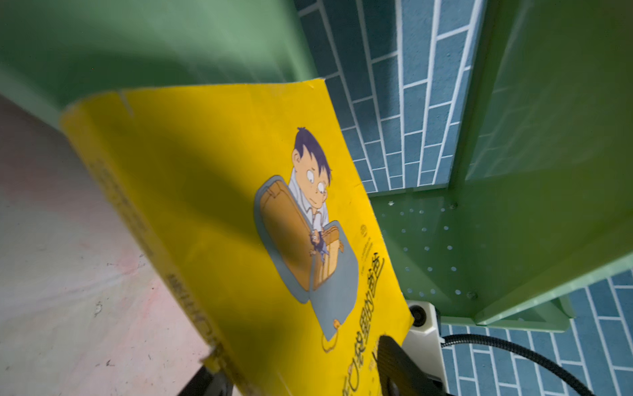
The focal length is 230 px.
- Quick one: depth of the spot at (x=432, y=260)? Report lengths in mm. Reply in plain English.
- Roughly 346 millimetres.
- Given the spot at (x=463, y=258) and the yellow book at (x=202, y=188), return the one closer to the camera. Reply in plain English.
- The yellow book at (x=202, y=188) is in front.
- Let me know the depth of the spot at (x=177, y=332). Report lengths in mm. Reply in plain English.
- I'd estimate 192 millimetres.
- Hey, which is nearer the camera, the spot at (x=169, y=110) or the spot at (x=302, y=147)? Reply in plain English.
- The closer one is the spot at (x=169, y=110).
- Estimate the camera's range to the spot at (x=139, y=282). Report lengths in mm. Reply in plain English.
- It's roughly 169 millimetres from the lens.
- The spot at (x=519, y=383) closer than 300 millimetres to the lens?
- No
